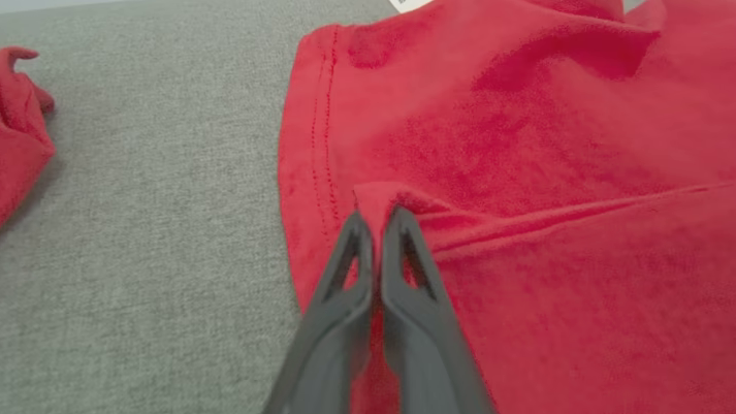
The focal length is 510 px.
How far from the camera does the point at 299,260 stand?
14.4cm

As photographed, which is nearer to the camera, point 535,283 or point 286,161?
point 535,283

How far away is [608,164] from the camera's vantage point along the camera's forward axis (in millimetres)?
165

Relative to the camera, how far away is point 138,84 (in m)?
0.215

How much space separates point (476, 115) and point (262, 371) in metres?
0.103

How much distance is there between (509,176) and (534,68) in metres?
0.045

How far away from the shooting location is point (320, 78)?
7.85 inches

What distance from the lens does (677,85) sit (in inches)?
8.16

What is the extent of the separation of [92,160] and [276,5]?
15.3 cm

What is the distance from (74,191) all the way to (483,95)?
14.0cm

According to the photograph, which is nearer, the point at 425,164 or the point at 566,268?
the point at 566,268

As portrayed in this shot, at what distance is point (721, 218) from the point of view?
15.0cm

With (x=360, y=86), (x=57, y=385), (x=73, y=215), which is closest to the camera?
(x=57, y=385)

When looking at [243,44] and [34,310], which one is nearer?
[34,310]

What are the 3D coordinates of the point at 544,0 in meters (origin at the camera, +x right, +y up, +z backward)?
(0.069, 0.081, -0.193)

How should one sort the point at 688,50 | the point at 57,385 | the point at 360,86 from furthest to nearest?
1. the point at 688,50
2. the point at 360,86
3. the point at 57,385

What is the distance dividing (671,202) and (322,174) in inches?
4.21

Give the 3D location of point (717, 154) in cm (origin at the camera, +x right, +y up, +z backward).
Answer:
(12.3, 1.8, -17.5)

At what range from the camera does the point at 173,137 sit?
0.607 ft

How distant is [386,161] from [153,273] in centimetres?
7.7

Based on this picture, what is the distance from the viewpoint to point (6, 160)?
0.494ft

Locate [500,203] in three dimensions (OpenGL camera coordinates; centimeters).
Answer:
(4.0, 0.1, -15.6)

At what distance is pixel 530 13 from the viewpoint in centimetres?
17.8
